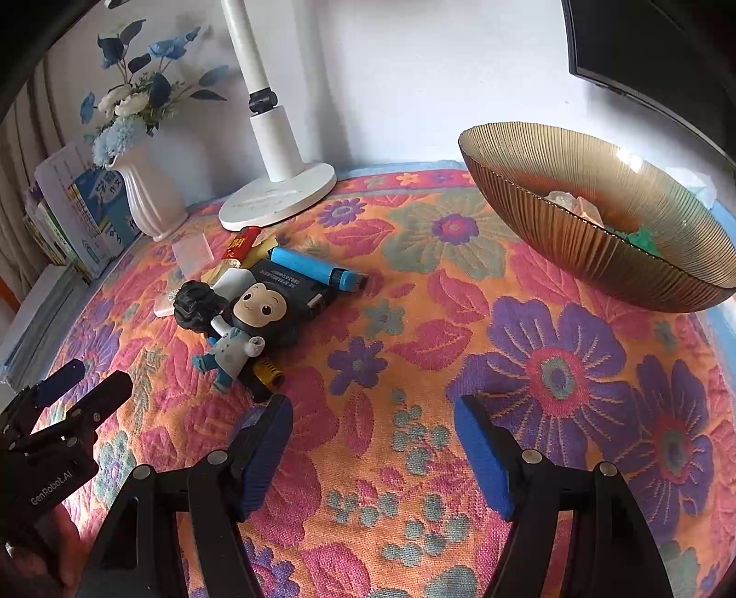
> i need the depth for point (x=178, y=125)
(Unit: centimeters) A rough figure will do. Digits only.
32
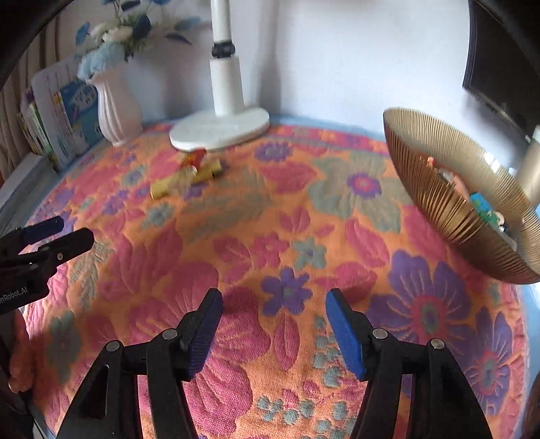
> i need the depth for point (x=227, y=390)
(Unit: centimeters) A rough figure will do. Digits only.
9
